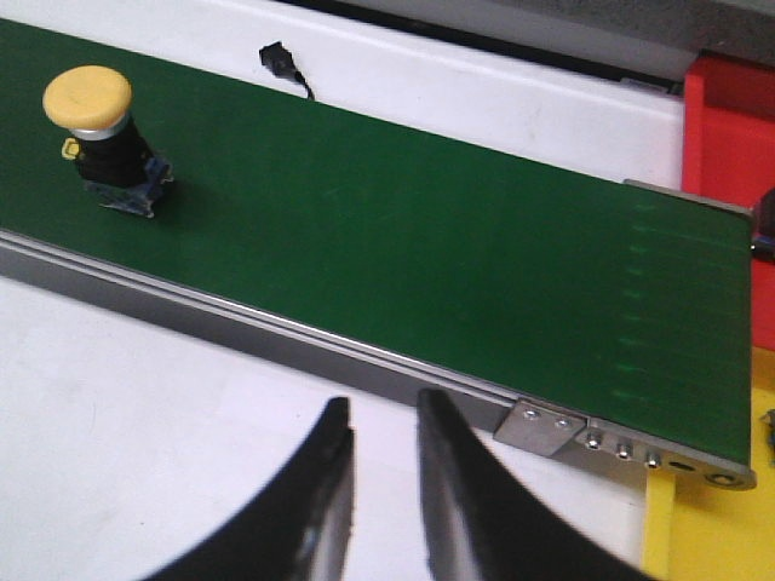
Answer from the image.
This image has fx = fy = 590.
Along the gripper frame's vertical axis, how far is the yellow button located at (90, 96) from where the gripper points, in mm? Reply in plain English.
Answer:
Estimate: 53 mm up.
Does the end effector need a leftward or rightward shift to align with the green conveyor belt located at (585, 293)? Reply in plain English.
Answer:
Right, that's it.
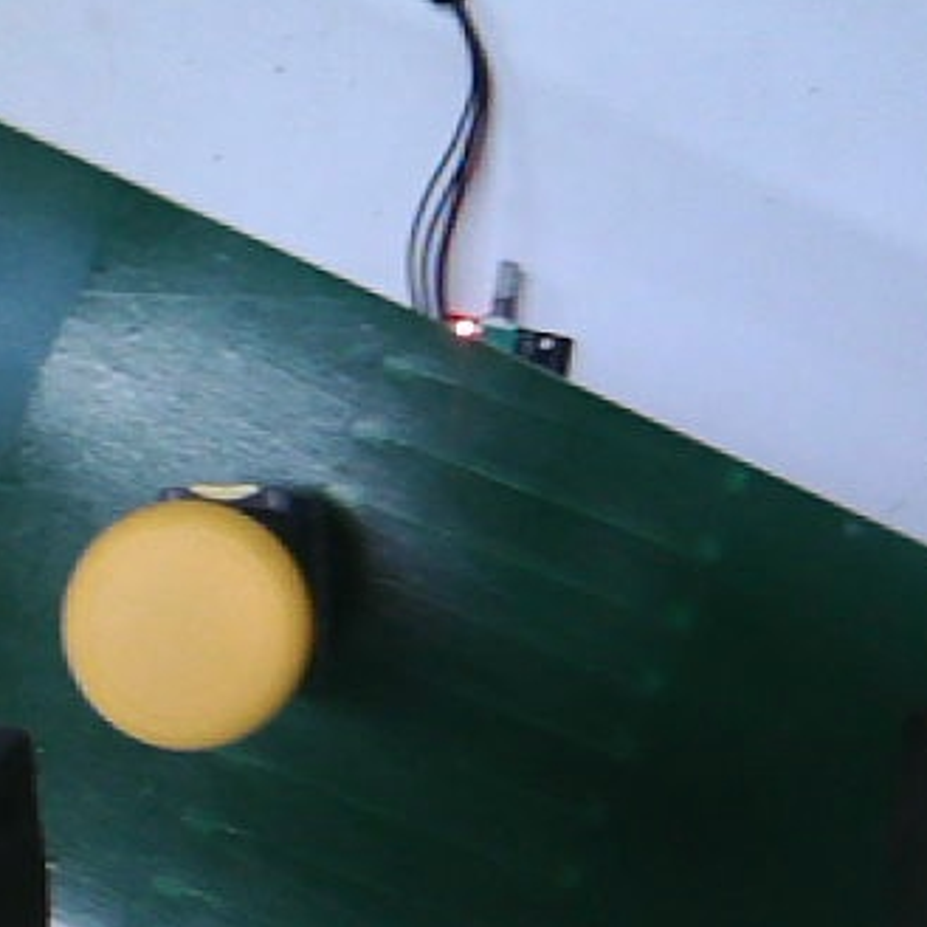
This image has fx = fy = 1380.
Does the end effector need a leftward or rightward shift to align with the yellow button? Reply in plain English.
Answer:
Left, that's it.
